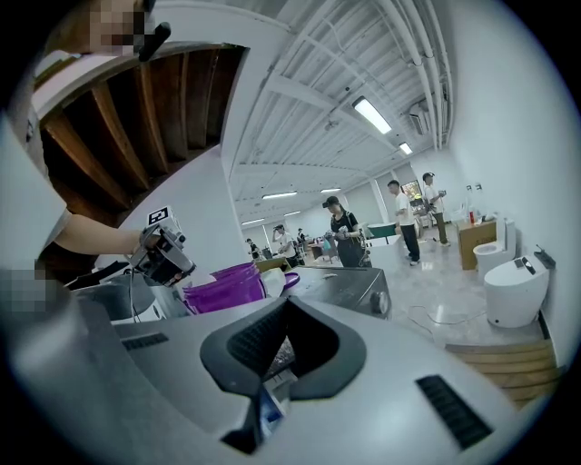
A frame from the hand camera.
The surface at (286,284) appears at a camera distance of 55.5 centimeters.
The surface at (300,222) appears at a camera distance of 483.8 centimeters.
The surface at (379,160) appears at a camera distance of 375.6 centimeters.
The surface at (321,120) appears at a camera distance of 182.1 centimeters.
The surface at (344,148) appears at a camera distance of 287.7 centimeters.
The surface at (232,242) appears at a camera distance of 158.5 centimeters.
